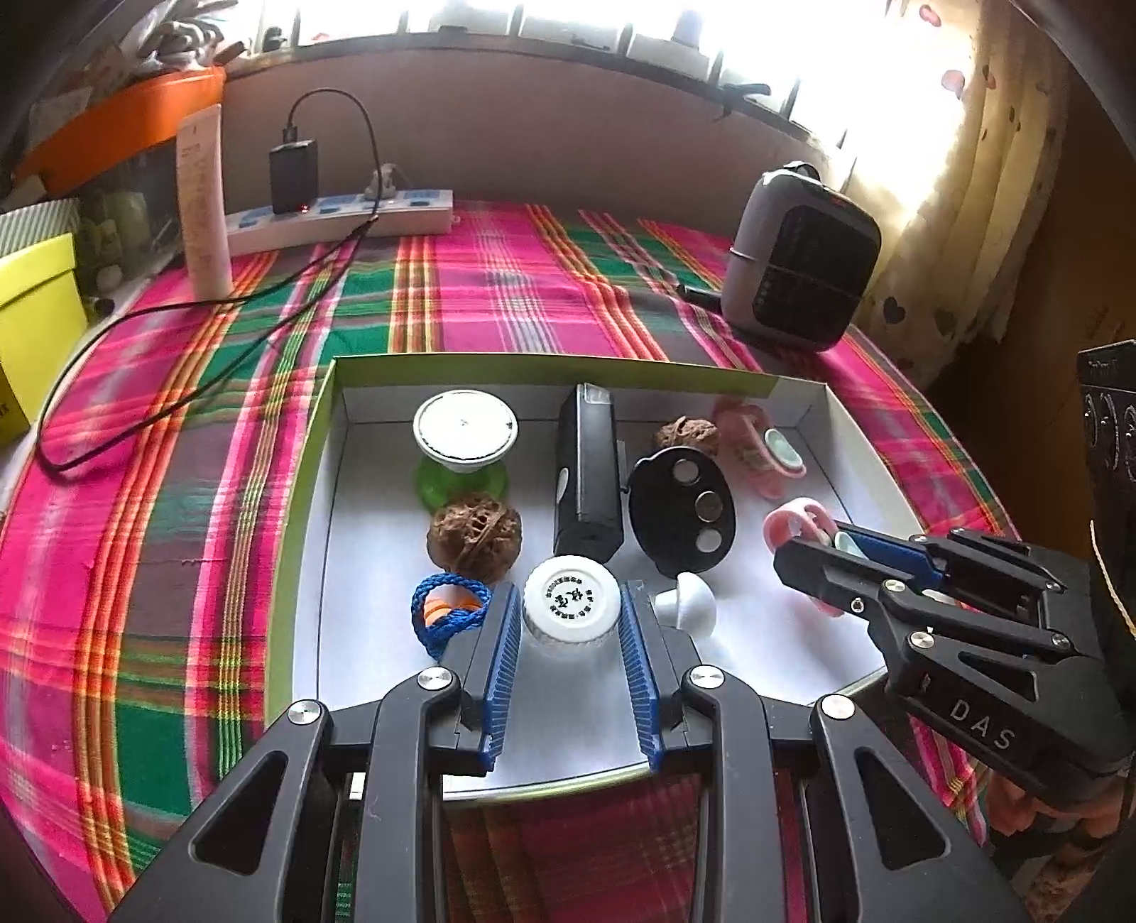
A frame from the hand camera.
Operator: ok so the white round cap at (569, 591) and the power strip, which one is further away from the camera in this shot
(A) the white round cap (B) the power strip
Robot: (B)
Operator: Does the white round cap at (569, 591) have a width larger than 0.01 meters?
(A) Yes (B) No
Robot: (A)
